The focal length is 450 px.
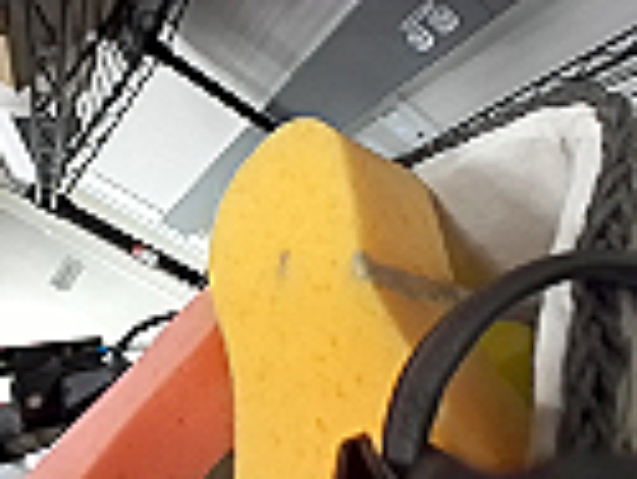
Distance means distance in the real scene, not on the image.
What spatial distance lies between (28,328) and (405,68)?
8.732 ft

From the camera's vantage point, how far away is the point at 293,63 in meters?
0.750

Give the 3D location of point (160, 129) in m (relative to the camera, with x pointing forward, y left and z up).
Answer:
(1.068, 0.383, 0.266)

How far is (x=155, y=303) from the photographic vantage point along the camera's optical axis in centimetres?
288.5

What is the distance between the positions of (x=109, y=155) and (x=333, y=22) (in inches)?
36.45

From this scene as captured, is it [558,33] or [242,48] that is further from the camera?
[242,48]

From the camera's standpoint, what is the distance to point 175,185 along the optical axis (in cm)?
130.0

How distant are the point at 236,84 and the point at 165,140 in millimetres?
346

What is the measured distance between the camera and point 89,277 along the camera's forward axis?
2.683 metres

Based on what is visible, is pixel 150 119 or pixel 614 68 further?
pixel 150 119

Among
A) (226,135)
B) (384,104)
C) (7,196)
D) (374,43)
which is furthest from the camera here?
(7,196)

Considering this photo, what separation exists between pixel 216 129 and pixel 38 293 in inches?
84.76

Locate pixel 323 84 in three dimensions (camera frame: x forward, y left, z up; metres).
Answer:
(0.741, -0.008, 0.258)

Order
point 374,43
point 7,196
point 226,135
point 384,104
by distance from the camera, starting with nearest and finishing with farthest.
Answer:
point 374,43
point 384,104
point 226,135
point 7,196

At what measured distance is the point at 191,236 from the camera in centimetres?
158.6

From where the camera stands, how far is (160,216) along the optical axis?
1546 millimetres

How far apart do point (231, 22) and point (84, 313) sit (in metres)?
2.437

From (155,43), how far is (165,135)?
1.227ft

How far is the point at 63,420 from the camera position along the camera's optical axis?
39.7 centimetres

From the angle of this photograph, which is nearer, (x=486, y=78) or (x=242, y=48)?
(x=486, y=78)

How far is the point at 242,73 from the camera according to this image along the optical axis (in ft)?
2.683

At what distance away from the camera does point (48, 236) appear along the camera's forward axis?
259.7cm

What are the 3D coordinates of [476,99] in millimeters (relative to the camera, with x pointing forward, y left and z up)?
(673, -235, 209)
